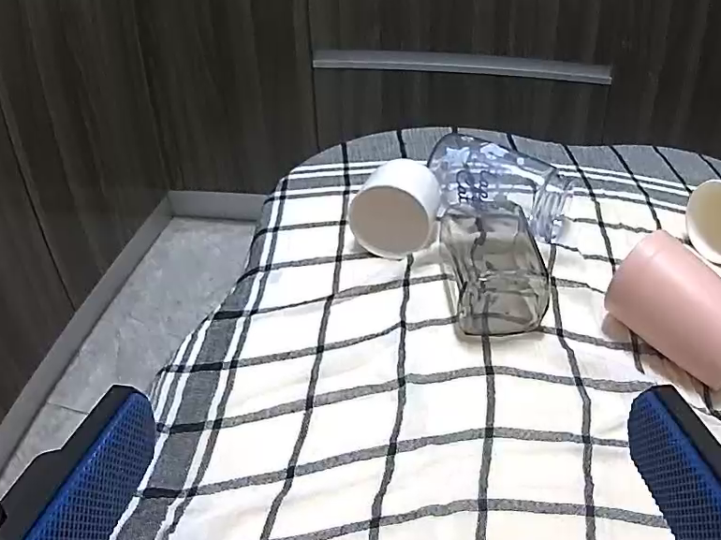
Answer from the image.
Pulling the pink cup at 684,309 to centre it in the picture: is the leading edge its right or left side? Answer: left
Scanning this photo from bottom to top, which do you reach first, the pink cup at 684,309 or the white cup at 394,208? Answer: the pink cup
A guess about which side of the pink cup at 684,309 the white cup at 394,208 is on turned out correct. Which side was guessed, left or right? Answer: left
